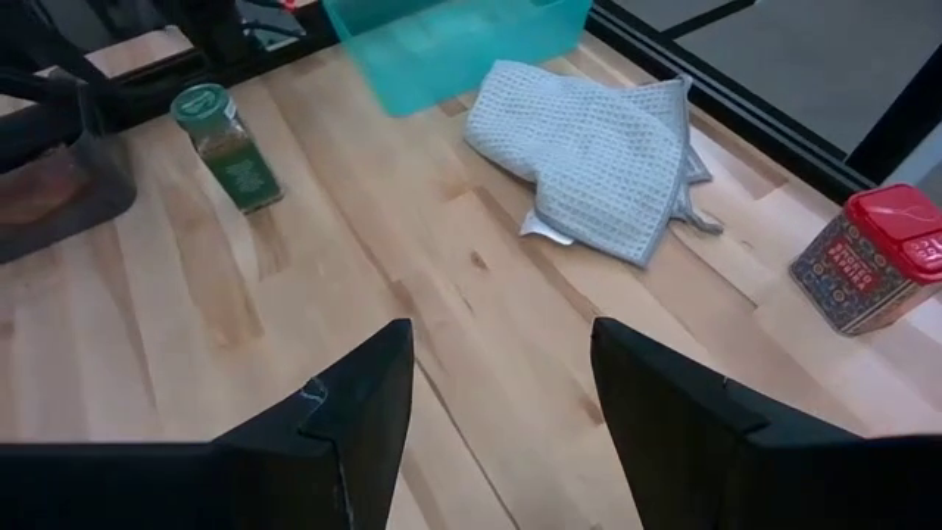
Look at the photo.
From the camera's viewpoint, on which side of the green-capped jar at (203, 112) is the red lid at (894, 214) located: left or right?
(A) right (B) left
A

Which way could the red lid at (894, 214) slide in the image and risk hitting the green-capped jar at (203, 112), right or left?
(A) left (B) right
A

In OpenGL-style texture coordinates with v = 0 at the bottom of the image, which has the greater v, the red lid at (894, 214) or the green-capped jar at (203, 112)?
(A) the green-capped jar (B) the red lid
A

